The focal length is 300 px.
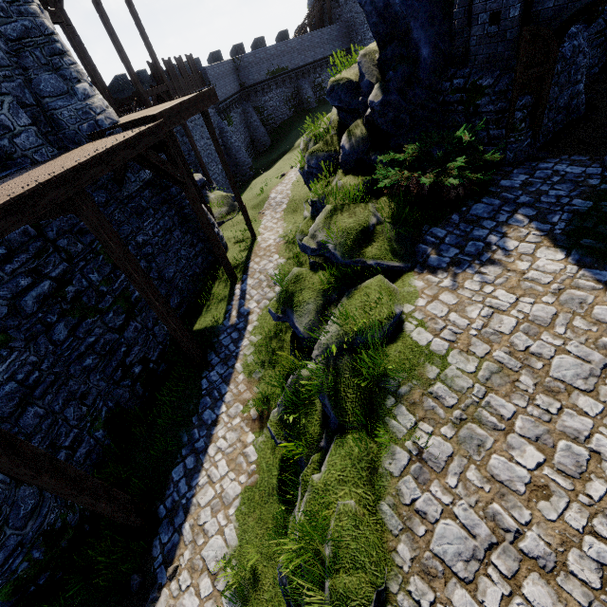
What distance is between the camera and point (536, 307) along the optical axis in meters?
4.93

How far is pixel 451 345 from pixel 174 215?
11.0 metres

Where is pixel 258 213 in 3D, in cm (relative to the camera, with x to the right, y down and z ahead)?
(-246, -490, 1659)

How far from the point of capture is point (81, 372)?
7422 millimetres

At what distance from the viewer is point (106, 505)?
18.2 feet

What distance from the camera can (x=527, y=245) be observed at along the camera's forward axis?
229 inches

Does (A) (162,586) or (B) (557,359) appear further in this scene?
(A) (162,586)

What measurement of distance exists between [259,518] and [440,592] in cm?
352

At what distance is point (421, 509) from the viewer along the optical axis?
3807mm

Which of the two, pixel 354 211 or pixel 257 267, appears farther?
pixel 257 267

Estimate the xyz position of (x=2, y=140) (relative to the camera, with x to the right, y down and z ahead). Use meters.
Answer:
(-7.61, -4.11, 7.67)

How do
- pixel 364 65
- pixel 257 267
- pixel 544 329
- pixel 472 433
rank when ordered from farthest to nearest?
pixel 257 267 > pixel 364 65 > pixel 544 329 > pixel 472 433

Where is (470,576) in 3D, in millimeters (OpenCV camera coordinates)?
(1846, 3008, 3348)

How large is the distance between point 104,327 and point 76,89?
7.14 m

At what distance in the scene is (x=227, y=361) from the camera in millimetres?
9109

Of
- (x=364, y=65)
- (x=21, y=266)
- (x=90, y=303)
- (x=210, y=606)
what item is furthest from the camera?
(x=364, y=65)

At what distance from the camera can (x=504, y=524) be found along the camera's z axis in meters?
3.51

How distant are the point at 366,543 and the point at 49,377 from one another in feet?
23.8

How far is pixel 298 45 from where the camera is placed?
111 ft

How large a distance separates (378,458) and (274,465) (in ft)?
9.67

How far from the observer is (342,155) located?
925 cm

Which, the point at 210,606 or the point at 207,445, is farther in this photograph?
the point at 207,445

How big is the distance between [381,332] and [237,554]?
187 inches
